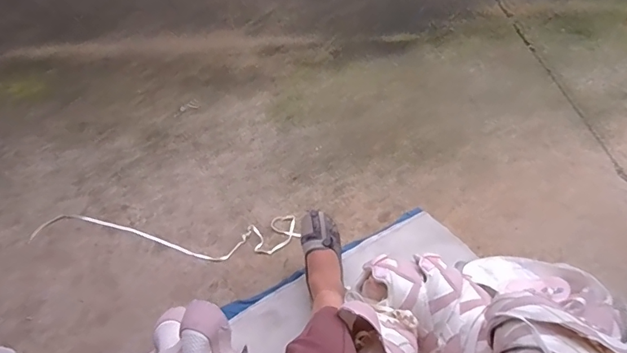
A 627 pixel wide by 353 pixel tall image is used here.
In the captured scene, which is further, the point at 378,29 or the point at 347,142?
the point at 378,29

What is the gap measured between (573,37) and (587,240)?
40.85 inches

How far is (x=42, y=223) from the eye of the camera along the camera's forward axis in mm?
1187

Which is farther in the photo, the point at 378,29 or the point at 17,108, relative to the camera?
the point at 378,29

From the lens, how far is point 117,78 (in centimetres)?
162.5

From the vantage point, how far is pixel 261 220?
1.155 metres

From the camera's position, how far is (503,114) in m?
1.427

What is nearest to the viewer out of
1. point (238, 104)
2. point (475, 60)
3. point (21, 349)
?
point (21, 349)

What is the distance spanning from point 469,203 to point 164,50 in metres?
1.279

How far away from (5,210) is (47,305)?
365mm

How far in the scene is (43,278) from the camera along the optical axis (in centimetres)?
107.2

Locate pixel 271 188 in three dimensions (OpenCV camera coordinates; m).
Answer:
(-0.115, 0.033, 1.224)

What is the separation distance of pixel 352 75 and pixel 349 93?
0.115m

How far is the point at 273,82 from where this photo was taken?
1.559 m

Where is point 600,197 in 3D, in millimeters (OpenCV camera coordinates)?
(774, 55, 1202)

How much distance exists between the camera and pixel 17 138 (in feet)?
4.714

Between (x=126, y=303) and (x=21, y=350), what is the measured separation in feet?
0.721

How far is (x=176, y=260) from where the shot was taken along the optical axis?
109.5 cm

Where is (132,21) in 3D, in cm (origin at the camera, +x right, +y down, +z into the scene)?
(-76.8, -65.7, 189.6)

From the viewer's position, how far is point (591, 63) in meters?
1.639

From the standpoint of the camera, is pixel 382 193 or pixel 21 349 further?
pixel 382 193

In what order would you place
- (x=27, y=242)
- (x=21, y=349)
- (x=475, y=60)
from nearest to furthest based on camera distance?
1. (x=21, y=349)
2. (x=27, y=242)
3. (x=475, y=60)

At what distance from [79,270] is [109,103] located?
0.662 m
